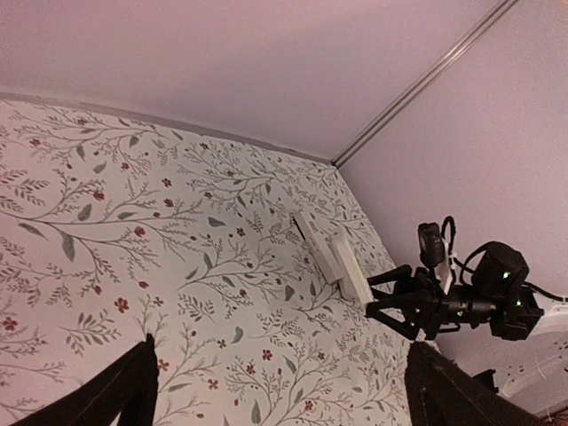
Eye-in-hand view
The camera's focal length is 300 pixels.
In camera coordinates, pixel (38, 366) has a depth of 191 mm.
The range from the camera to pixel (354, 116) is 832 mm.
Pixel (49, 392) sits 184 mm from the camera.
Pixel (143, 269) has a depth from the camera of 335 mm.
